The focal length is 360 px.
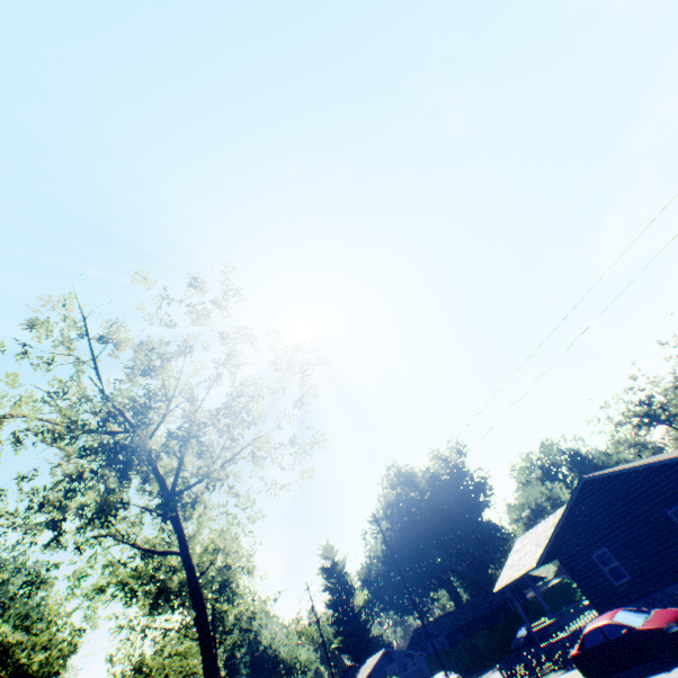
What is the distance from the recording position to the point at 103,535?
17675mm

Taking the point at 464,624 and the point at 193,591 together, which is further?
the point at 464,624

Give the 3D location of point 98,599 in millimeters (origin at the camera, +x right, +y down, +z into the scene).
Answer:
(-32876, 35752, 48910)

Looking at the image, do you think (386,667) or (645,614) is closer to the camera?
(645,614)

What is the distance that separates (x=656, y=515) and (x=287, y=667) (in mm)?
71015

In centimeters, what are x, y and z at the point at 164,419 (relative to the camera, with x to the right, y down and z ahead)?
(-880, 414, 1800)

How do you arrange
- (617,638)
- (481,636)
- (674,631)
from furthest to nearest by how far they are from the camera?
(481,636) > (617,638) > (674,631)

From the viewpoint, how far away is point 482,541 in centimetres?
6453

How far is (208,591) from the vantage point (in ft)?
61.9

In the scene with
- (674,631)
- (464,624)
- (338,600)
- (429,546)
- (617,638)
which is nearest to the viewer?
(674,631)

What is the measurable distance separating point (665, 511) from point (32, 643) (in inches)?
2822

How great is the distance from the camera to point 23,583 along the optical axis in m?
54.1

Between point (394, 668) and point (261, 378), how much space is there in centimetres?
4388

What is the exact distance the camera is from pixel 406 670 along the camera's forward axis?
43261 millimetres

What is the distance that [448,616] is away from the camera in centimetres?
5813

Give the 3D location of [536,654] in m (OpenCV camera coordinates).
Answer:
(11.22, 18.12, 21.06)

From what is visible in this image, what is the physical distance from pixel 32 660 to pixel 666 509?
65064mm

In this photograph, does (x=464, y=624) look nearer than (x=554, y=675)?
No

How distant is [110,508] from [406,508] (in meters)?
62.5

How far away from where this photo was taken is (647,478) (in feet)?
64.1

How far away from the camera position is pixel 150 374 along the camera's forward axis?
17.3 m

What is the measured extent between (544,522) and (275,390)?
77.1 ft

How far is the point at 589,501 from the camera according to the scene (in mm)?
21657
